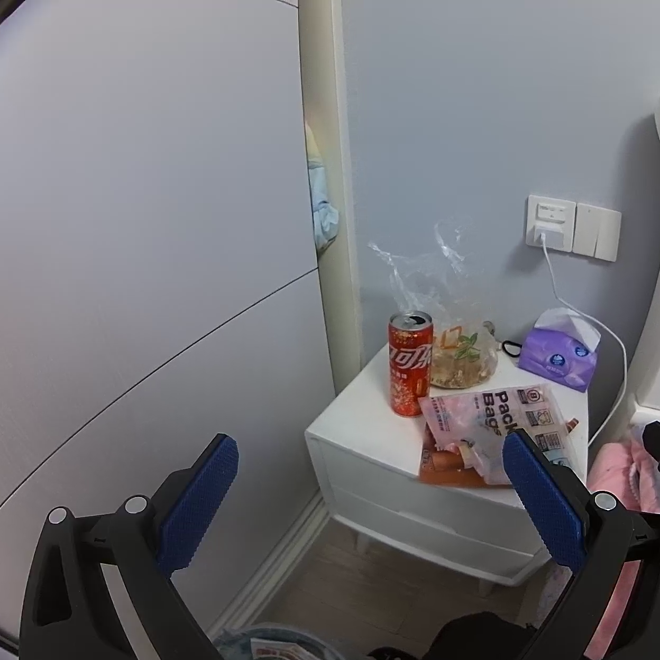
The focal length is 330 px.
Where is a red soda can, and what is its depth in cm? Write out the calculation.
Pixel: (411, 372)
Endpoints: (388, 364), (431, 364)
Size in pixels = 431 - 388 = 43 px
Actual size: about 5.5 cm
Distance = focal length * actual size / size in pixels = 330 * 5.5 / 43 = 42.2 cm
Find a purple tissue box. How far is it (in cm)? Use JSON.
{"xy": [560, 357], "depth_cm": 46.7}
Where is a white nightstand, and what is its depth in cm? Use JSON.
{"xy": [367, 423], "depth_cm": 45.4}
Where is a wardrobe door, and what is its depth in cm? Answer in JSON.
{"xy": [108, 265], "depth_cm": 26.7}
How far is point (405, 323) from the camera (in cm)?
40.4
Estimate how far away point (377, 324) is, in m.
0.732
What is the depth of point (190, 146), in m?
0.317
